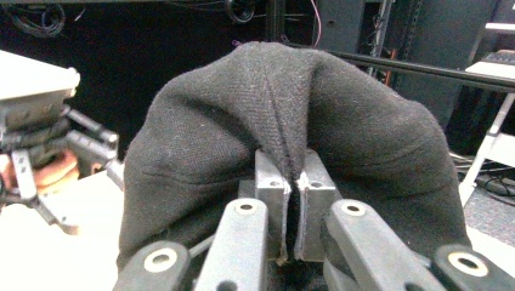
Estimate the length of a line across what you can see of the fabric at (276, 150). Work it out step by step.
Physical size ≈ 12.6 cm
Edges: (126, 157), (446, 144)
Apparent size = √((446 - 126)² + (157 - 144)²) = 320 px
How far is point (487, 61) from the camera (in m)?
1.087
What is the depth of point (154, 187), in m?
0.097
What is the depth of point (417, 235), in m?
0.101
